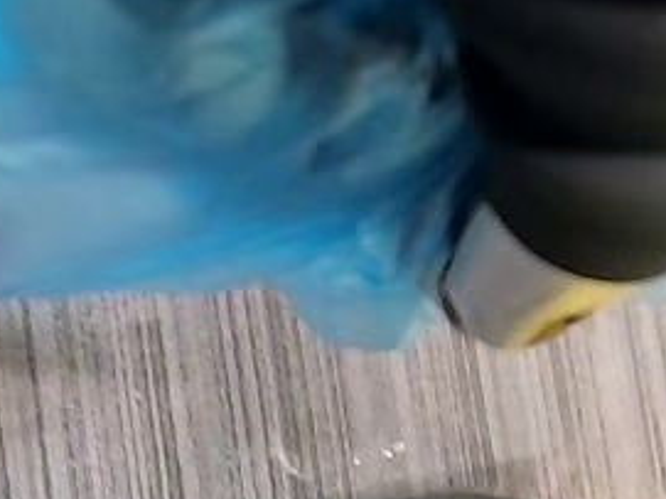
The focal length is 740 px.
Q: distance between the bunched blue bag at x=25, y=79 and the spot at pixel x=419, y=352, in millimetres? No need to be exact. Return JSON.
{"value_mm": 638}
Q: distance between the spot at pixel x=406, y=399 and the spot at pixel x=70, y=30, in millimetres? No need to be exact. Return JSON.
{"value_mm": 634}
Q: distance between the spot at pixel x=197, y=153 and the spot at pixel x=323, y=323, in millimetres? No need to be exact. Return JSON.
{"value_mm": 43}
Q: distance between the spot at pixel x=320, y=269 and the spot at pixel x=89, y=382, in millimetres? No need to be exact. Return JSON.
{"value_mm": 515}
